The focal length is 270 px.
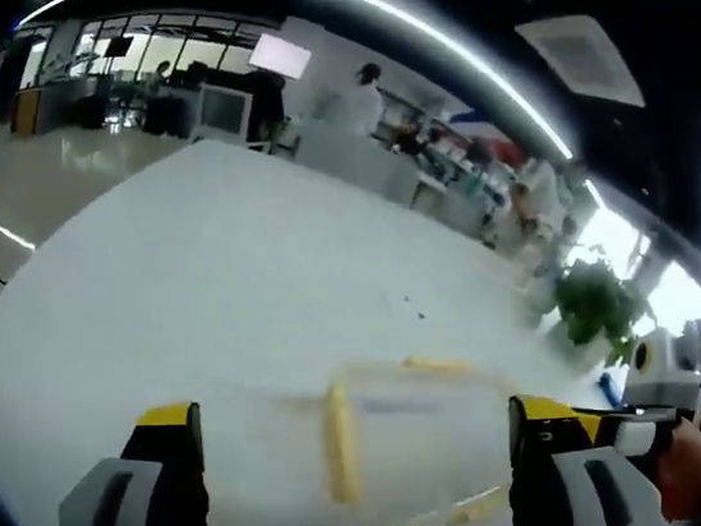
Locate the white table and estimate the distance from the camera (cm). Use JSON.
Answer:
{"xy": [234, 290], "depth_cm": 25.5}

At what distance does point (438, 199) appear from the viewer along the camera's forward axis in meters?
2.62

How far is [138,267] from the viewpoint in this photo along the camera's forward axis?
211 millimetres

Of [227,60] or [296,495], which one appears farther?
[227,60]

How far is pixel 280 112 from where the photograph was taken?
1811 millimetres

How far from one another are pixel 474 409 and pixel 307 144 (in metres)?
0.82

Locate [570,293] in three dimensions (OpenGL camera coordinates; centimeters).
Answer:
(57.8, -7.0, -53.7)

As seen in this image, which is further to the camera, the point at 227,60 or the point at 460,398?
the point at 227,60

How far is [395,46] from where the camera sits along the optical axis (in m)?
3.72

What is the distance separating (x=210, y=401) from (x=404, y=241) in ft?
1.69

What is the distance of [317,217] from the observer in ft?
1.64

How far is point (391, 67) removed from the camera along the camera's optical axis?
4.03m

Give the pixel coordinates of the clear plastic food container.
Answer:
[413,443]

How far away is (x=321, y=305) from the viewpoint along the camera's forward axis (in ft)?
0.97

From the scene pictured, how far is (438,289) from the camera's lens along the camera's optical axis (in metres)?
0.47

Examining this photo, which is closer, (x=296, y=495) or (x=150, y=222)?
(x=296, y=495)

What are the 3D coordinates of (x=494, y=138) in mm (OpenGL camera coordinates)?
(2978, 2643, -4642)

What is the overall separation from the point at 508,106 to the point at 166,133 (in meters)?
6.02

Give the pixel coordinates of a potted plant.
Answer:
(598,303)

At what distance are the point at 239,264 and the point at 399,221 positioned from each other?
0.52 m
